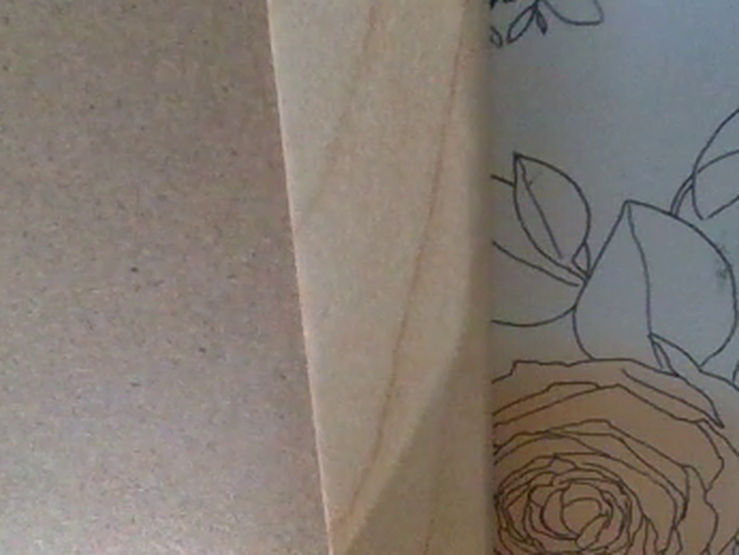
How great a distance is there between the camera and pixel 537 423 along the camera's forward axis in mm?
87

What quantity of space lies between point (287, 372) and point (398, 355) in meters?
0.02

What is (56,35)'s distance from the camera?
0.08 meters

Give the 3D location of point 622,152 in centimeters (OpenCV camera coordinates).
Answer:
(2.3, -1.1, 7.5)

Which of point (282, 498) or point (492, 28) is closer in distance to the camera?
point (492, 28)

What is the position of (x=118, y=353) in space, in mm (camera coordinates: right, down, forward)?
(-28, 8, 93)

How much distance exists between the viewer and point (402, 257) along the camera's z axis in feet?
0.25

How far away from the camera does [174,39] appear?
0.08 metres

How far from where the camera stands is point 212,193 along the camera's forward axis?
8.3 cm

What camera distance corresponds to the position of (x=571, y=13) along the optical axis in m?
0.07

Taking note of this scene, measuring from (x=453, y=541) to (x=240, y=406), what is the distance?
0.03 metres

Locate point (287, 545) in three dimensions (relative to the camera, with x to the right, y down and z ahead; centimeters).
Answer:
(-1.0, 3.2, 9.8)

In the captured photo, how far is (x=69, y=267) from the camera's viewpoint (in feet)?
0.29

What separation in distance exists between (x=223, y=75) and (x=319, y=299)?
22 millimetres

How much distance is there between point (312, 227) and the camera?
0.251 ft

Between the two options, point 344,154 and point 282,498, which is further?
point 282,498

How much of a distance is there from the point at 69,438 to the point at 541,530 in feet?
0.18

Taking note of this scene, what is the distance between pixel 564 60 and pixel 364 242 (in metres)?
0.02

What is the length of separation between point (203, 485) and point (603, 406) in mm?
47

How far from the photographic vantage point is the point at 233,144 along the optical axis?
0.08 metres
